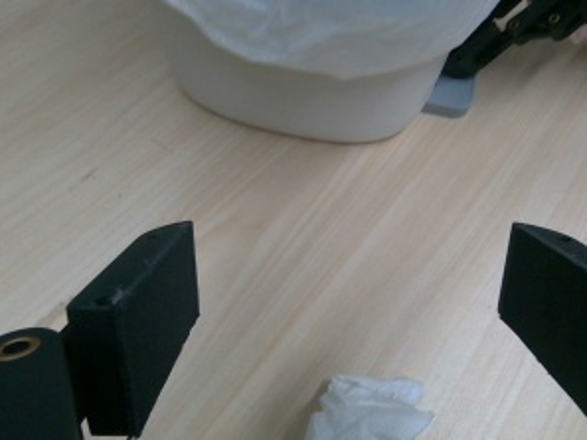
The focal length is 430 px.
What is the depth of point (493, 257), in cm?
24.9
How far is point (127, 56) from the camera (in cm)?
31.2
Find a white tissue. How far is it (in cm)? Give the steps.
Pixel: (368, 423)
Edge pixels: (313, 415), (431, 415)
Size in pixels = 431 - 313 = 118 px
Actual size ~ 5.5 cm
Depth = focal length * actual size / size in pixels = 430 * 5.5 / 118 = 20.0 cm
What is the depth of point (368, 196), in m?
0.27
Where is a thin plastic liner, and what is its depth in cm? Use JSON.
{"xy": [344, 30], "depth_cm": 16.1}
